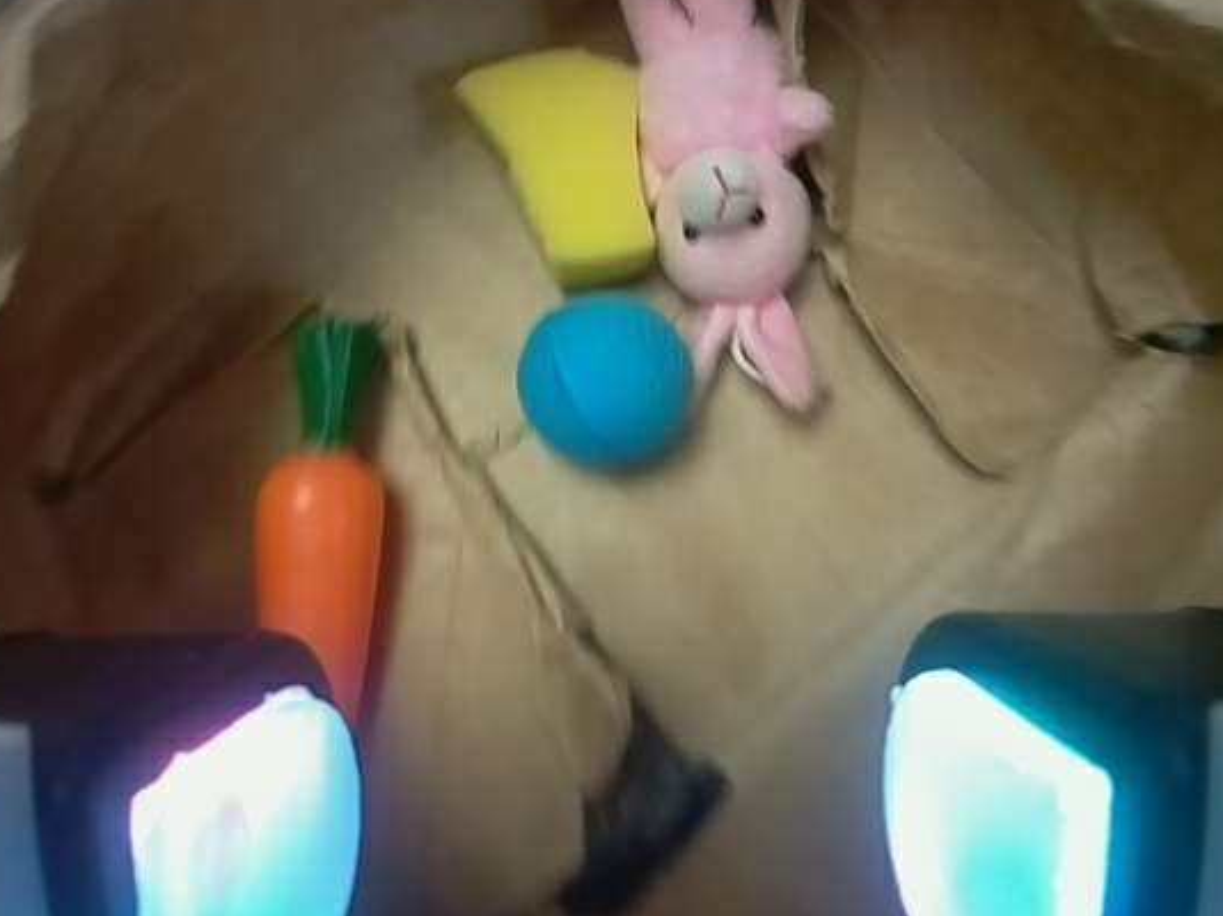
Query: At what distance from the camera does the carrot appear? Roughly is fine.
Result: Approximately 173 mm.
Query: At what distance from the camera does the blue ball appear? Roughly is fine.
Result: Approximately 164 mm.
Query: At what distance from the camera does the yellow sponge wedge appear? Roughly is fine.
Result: Approximately 179 mm.
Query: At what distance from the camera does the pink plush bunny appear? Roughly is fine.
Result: Approximately 163 mm.
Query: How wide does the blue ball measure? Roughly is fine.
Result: roughly 39 mm
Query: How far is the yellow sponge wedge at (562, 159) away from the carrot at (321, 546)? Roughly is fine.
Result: My estimate is 106 mm.
